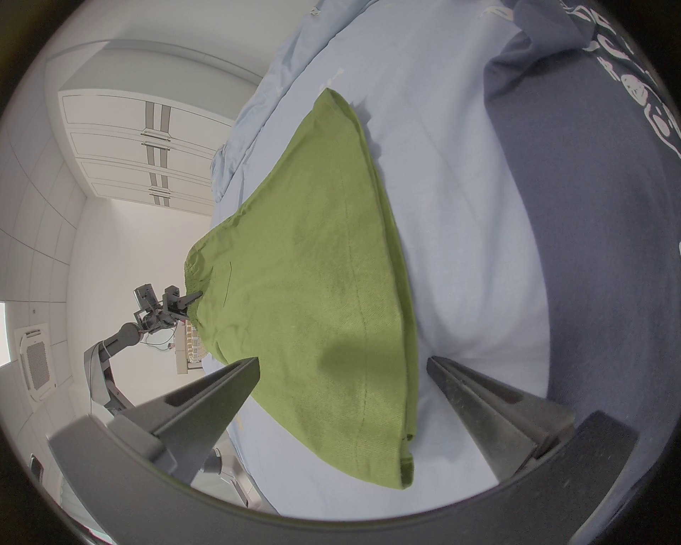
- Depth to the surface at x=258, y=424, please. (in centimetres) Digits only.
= 21.1
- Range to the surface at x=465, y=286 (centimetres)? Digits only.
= 6.4
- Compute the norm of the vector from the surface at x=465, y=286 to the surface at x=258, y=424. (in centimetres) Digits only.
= 31.4
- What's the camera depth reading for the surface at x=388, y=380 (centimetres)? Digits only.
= 7.4
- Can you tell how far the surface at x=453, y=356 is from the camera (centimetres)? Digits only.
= 6.5
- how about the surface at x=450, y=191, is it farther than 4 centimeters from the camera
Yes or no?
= Yes.
